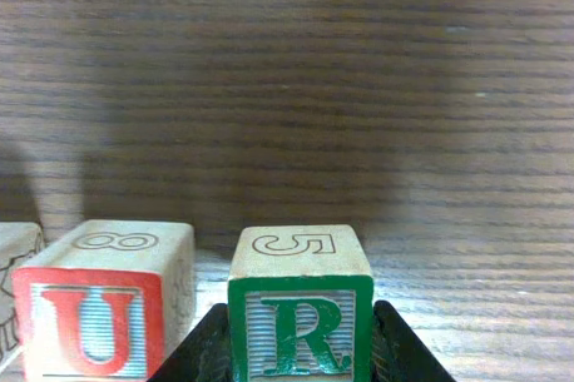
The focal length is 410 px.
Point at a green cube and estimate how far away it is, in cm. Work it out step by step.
Location: (298, 281)
Edges: (230, 309), (371, 305)
Size in the image = √((371 - 230)² + (309 - 305)²) = 141 px
Actual size ≈ 2.9 cm
Distance = focal length · actual size / size in the image = 410 · 2.9 / 141 = 8.4 cm
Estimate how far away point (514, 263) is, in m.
0.115
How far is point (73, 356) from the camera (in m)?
0.086
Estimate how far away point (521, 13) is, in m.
0.099
